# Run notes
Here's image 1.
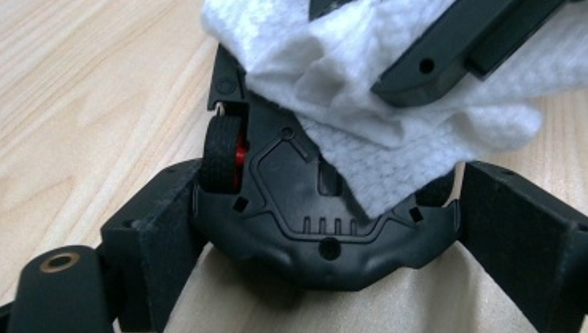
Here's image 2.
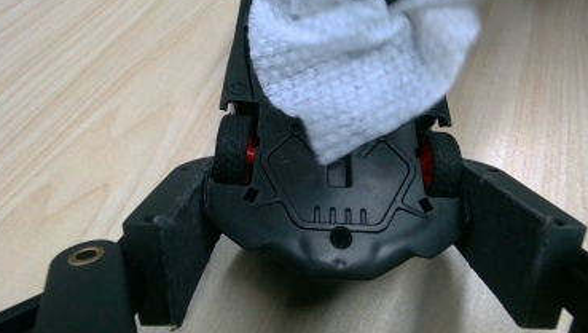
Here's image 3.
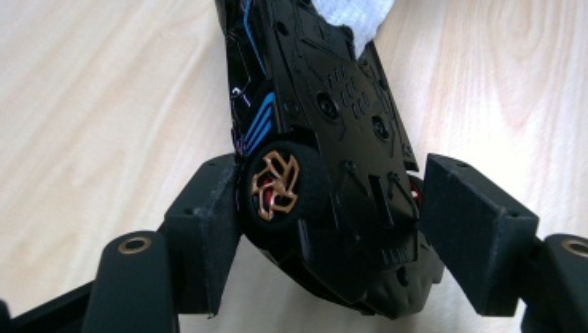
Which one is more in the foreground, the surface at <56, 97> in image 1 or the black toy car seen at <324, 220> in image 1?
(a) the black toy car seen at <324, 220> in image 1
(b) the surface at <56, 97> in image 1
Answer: a
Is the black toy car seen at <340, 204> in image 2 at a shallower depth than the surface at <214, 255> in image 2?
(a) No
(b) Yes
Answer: b
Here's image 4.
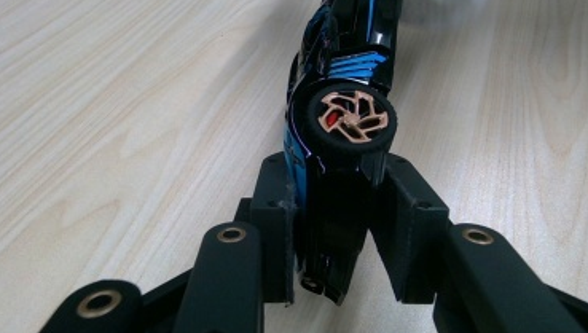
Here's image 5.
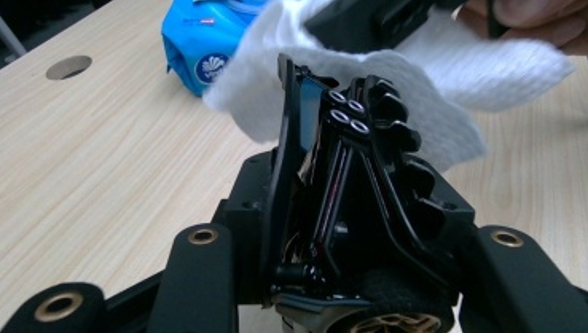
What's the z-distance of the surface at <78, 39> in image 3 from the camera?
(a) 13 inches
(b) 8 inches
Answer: b
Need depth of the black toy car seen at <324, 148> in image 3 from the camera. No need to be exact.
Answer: 3 inches
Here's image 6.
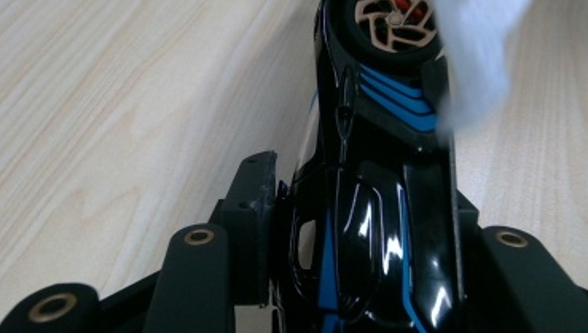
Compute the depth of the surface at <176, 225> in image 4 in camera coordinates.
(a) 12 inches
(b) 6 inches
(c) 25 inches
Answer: b
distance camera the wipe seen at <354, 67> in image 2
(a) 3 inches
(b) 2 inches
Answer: a
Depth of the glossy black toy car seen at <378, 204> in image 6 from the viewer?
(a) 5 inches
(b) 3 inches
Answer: b
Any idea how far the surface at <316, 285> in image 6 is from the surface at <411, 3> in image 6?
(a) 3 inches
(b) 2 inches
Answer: a
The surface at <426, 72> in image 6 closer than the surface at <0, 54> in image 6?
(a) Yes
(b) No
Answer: a
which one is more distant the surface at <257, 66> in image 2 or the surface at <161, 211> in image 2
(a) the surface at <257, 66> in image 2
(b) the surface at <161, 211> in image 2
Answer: a
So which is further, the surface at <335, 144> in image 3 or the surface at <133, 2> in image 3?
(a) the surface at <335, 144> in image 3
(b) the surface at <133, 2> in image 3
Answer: b
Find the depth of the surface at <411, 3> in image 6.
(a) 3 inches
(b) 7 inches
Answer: a
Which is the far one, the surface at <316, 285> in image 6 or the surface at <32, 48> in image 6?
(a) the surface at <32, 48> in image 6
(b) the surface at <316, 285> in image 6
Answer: a
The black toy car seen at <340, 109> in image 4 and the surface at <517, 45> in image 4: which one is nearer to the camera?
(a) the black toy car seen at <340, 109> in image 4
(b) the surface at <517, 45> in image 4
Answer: a
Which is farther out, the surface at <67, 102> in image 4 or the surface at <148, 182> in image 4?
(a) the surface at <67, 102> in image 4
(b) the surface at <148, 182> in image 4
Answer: a
